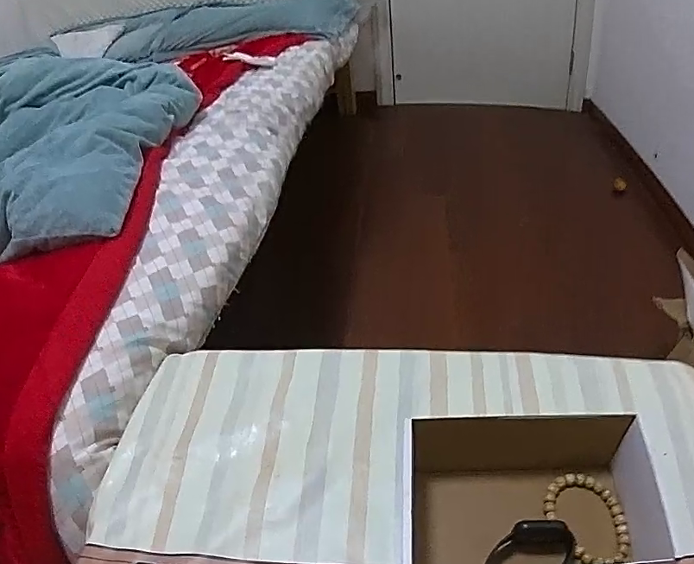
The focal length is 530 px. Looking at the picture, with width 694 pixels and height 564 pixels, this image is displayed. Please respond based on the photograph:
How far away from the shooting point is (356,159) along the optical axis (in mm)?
1906

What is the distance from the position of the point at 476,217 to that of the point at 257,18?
1004 millimetres

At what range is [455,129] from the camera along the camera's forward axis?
2.082 metres

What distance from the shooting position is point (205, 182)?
802mm

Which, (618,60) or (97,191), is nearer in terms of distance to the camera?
(97,191)

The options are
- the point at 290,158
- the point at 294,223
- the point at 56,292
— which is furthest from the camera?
the point at 294,223

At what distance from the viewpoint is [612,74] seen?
1887mm

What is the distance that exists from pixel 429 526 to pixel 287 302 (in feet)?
3.155

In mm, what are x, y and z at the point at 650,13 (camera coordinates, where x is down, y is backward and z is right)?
(-1006, -1452, 985)

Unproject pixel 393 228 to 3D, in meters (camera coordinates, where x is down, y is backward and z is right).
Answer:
(-0.155, -1.515, 0.130)

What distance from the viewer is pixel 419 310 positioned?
1.229m

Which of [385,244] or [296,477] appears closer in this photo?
[296,477]

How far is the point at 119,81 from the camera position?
37.98 inches

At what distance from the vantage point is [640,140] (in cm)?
170.1

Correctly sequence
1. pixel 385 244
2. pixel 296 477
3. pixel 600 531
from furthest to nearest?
pixel 385 244, pixel 296 477, pixel 600 531

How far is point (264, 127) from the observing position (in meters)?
1.012

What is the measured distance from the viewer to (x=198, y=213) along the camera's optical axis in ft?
2.424

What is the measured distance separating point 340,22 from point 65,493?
5.583 feet

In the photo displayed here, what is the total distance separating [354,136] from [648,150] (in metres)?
1.116

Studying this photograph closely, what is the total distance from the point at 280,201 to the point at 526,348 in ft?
3.100

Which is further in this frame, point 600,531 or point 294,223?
point 294,223

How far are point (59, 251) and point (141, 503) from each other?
41.1 cm

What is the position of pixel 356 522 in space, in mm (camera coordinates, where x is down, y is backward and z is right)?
(181, -372, 6)
